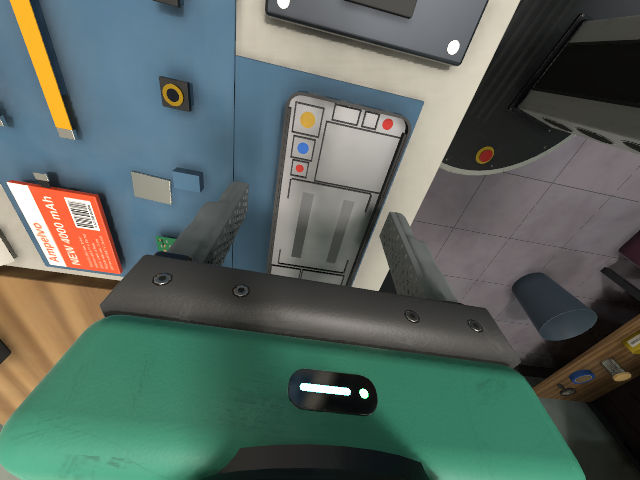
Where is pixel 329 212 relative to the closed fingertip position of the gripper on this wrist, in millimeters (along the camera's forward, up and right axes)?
(27, 2, 8)

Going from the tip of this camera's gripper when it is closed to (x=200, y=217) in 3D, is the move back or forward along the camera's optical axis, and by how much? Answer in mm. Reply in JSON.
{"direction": "back", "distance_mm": 49}

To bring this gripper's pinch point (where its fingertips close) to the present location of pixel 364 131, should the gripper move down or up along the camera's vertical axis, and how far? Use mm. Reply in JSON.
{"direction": "up", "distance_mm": 48}

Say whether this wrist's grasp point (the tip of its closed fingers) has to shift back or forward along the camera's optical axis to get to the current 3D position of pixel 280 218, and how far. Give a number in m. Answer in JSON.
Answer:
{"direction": "forward", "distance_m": 0.030}

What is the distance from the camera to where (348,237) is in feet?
0.671

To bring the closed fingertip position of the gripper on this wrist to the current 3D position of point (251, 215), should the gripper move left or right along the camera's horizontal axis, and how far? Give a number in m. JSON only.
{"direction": "left", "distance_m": 0.053}

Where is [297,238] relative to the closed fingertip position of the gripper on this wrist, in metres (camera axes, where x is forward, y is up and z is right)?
(0.041, -0.017, -0.017)

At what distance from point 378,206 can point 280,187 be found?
0.070m

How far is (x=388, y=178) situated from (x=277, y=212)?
3.17 inches

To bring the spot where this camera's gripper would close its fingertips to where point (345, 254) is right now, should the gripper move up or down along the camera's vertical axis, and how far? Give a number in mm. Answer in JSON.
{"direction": "down", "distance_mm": 31}

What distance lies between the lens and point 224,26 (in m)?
0.137

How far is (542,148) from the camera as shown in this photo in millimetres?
699

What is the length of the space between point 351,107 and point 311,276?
0.453ft

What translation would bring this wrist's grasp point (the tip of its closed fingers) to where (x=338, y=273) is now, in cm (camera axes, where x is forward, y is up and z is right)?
(6.3, -4.8, 1.7)

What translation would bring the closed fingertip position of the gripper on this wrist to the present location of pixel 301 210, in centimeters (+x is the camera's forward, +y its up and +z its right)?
(2.6, 0.3, -1.3)

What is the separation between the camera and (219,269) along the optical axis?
2.98 inches

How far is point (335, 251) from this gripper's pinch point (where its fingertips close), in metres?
0.058

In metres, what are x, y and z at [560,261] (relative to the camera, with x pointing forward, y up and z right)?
(1.288, -0.108, 1.207)

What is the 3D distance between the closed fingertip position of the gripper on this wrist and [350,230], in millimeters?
46

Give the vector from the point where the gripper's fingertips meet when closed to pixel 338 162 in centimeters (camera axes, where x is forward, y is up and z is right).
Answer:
(0.6, 3.3, 1.3)
